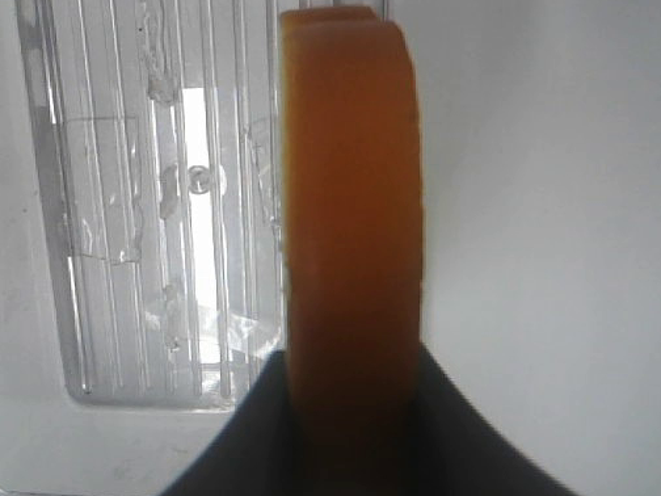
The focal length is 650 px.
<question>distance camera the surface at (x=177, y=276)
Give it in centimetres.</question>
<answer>Close to 24.6 cm.</answer>
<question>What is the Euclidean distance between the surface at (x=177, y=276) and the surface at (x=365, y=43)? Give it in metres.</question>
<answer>0.171 m</answer>
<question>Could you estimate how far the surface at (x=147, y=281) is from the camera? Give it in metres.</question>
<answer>0.248 m or so.</answer>
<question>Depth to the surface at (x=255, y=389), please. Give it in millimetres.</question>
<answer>The camera is 102 mm from the surface at (x=255, y=389).</answer>
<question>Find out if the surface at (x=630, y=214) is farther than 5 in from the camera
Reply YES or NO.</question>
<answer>YES.</answer>
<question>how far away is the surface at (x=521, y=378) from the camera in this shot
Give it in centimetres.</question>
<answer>It's roughly 24.6 cm from the lens.</answer>
